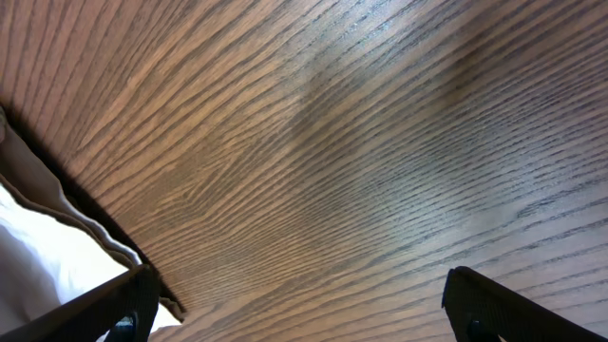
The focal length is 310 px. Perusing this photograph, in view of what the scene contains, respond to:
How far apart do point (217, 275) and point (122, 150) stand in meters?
0.12

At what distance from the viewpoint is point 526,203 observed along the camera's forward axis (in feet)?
0.45

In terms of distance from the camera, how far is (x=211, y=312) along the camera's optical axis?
0.873ft

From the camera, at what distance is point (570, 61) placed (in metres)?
0.11

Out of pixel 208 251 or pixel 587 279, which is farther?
pixel 208 251

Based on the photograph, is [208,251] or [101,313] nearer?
[101,313]

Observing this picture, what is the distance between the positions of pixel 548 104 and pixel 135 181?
241 mm

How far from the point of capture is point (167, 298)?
28.0 cm

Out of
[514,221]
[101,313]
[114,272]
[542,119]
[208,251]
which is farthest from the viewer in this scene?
[114,272]

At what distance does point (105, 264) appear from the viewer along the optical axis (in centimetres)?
26.4

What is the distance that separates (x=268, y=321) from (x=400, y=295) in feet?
0.37

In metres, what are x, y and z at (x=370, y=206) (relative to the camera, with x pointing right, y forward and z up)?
(0.037, 0.165, -0.020)

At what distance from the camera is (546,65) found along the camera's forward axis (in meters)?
0.11

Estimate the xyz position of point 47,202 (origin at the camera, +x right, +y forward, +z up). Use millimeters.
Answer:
(-208, 250, -27)

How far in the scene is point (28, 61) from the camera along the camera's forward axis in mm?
202

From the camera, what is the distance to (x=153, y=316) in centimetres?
9.3

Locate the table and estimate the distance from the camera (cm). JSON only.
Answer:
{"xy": [313, 313], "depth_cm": 22.1}

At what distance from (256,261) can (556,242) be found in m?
0.17
